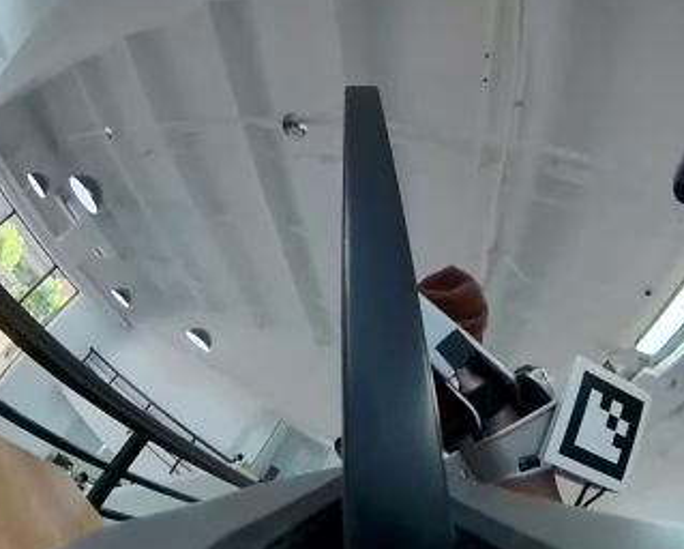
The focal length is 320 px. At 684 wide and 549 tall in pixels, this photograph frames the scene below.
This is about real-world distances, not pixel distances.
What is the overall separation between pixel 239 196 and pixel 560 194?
3841 mm

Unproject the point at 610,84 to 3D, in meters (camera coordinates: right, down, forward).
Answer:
(1.708, -1.313, 1.595)

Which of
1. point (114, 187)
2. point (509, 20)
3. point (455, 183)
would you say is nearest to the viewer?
point (509, 20)

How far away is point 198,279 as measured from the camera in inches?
238.12

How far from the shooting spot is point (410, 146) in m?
2.760

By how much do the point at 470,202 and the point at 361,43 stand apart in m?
1.625

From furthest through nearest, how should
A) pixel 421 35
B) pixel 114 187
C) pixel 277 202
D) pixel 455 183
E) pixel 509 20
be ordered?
pixel 114 187 > pixel 277 202 > pixel 455 183 > pixel 421 35 > pixel 509 20

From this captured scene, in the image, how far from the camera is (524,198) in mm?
2451

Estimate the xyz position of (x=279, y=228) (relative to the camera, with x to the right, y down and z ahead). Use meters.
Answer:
(-0.836, -0.624, 4.369)

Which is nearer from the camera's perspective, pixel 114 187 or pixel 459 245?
pixel 459 245

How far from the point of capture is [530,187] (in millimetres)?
2359

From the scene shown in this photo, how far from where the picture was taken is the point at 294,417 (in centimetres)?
699.9

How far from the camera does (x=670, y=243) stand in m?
1.868

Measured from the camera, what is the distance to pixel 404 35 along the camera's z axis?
2.186m

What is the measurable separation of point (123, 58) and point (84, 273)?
4862 mm

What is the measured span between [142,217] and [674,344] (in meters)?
7.435

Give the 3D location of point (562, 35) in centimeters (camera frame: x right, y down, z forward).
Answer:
(136.3, -159.7, 159.5)

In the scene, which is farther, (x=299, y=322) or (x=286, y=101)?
(x=299, y=322)

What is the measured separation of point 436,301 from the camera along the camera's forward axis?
218 mm

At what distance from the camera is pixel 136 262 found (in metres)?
6.542

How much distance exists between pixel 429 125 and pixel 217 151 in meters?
2.791

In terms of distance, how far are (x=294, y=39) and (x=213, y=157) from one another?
2.031 m

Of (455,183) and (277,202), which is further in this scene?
(277,202)
